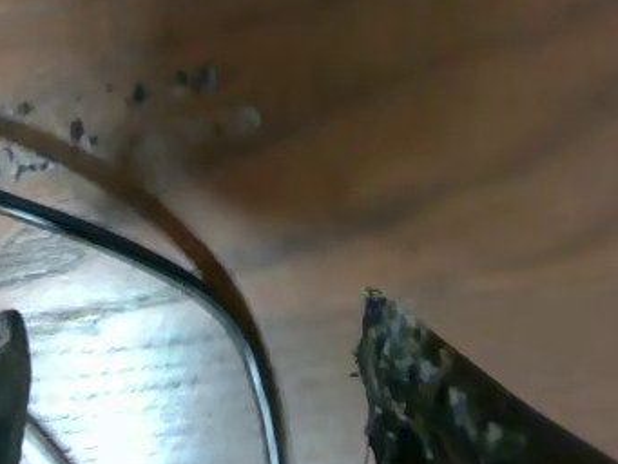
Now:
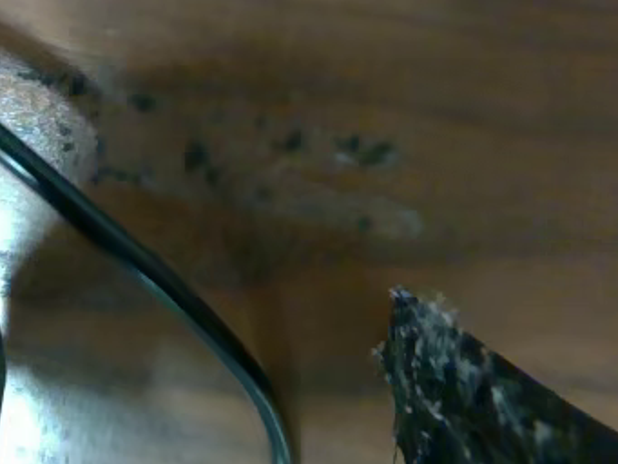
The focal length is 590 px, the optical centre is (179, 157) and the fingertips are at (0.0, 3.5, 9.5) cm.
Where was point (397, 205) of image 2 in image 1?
[236, 108]
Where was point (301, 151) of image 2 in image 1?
[147, 98]
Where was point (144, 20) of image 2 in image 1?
[2, 55]
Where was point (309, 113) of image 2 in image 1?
[141, 69]
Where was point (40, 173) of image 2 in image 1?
out of view
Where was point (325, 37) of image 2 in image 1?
[127, 11]
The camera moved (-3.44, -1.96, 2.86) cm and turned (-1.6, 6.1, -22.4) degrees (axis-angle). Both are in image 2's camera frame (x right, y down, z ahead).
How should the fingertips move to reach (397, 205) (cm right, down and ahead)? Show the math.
In image 1: (236, 108)
Lens distortion: small
Without the rotation = (236, 108) rotated by (1.6, -6.1, 22.4) degrees = (192, 105)
Parallax in x = 192 - 397 = -205 px
Pixels from centre = 192 - 179 = 13 px
Depth = (focal length * move right - pixels from centre * move ahead) / parallax = (590 * (-3.44) - 13 * 2.86) / (-205) = (-2029.6 - 37.18) / (-205) = -2066.78 / (-205) = 10.1 cm
Right of the camera = (x - centre x) * depth / focal length = (397 - 179) * 10.1 / 590 = 3.7 cm
Down from the camera = (y - centre y) * depth / focal length = (205 - 157) * 10.1 / 590 = 0.8 cm
Offset = (right, down, depth) - fingertips = (3.7, 0.8, 10.1) - (0.0, 3.5, 9.5) = (3.7, -2.7, 0.6) cm
Between the fingers? no
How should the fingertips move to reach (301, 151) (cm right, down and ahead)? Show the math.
In image 1: (147, 98)
Lens distortion: small
Without the rotation = (147, 98) rotated by (1.6, -6.1, 22.4) degrees = (113, 61)
Parallax in x = 113 - 301 = -188 px
Pixels from centre = 113 - 179 = -66 px
Depth = (focal length * move right - pixels from centre * move ahead) / parallax = (590 * (-3.44) - (-66) * 2.86) / (-188) = (-2029.6 - (-188.76)) / (-188) = -1840.84 / (-188) = 9.8 cm
Right of the camera = (x - centre x) * depth / focal length = (301 - 179) * 9.8 / 590 = 2.0 cm
Down from the camera = (y - centre y) * depth / focal length = (151 - 157) * 9.8 / 590 = -0.1 cm
Offset = (right, down, depth) - fingertips = (2.0, -0.1, 9.8) - (0.0, 3.5, 9.5) = (2.0, -3.6, 0.3) cm
Between the fingers? no
